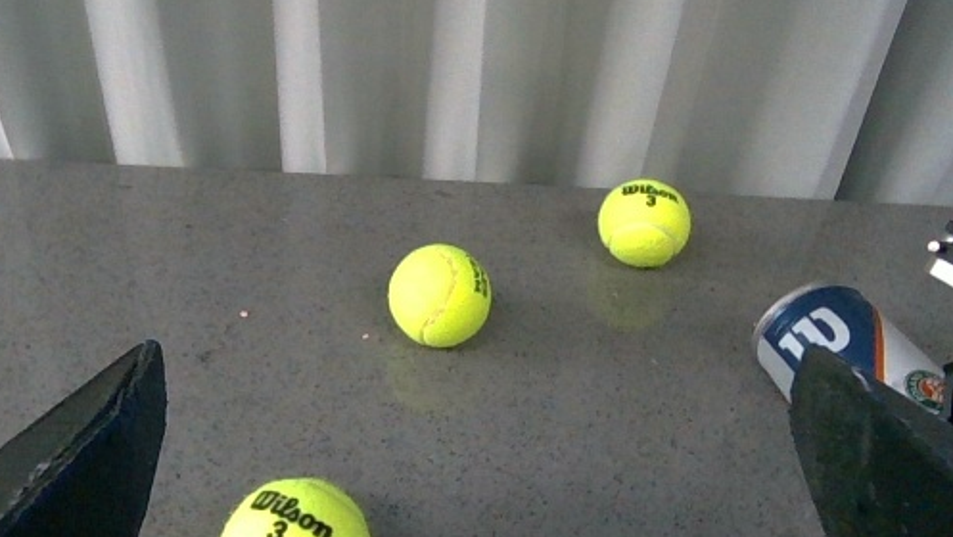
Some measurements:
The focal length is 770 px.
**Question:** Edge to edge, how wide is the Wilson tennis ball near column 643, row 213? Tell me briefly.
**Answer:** 6.8 cm

